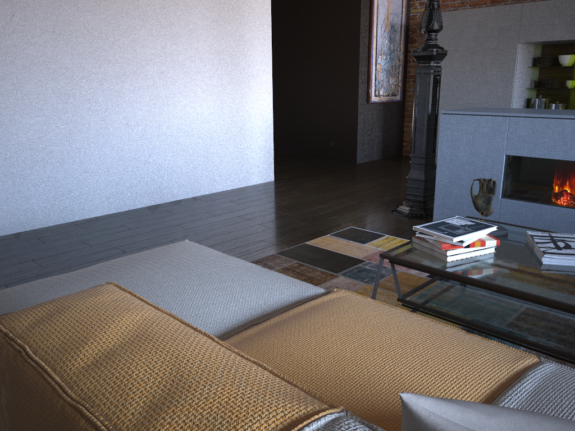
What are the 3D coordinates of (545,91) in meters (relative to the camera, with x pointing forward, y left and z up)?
(5.79, -3.00, 1.48)

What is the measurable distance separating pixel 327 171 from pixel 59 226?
10.4 ft

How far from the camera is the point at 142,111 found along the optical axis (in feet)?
13.8

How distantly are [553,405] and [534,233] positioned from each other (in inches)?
46.9

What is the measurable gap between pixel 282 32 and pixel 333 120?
1506 mm

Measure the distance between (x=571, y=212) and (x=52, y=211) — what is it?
3.64 m

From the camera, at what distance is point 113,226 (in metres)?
3.80

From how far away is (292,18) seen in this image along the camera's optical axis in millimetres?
6793

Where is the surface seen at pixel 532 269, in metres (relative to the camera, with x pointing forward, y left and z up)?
(1.76, -0.87, -0.18)

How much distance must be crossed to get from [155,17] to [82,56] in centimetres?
74

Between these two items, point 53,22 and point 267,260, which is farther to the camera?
point 53,22

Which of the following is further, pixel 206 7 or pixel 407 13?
pixel 407 13

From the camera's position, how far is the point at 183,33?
435 cm

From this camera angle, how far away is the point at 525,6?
16.8 ft

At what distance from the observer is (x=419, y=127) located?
390 cm

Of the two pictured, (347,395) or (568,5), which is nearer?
(347,395)

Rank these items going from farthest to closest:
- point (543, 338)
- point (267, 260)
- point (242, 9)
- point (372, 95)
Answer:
point (372, 95) → point (242, 9) → point (267, 260) → point (543, 338)

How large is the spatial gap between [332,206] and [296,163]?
2368mm

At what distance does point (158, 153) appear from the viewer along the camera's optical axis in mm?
4393

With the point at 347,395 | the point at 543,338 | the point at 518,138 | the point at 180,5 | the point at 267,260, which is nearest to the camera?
the point at 347,395

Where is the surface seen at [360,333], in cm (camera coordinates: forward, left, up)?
(132, -19, -30)

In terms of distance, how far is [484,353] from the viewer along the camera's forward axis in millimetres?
1260

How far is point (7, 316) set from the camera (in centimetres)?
96
